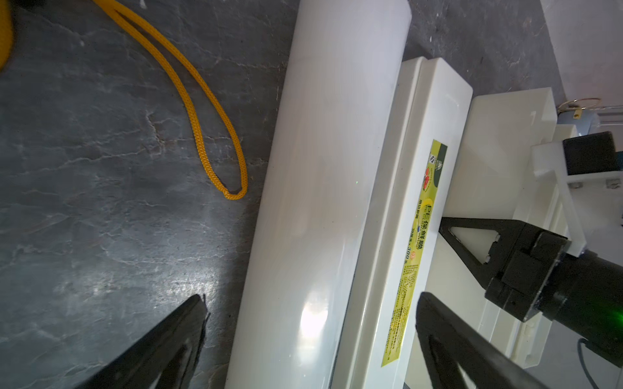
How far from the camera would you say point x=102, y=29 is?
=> ~100 mm
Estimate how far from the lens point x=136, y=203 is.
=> ~117 mm
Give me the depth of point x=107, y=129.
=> ~107 mm
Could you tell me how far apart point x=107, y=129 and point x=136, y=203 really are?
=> ~37 mm
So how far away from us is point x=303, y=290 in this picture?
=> ~120 mm
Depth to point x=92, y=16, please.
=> ~98 mm
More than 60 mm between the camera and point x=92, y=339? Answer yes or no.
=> yes
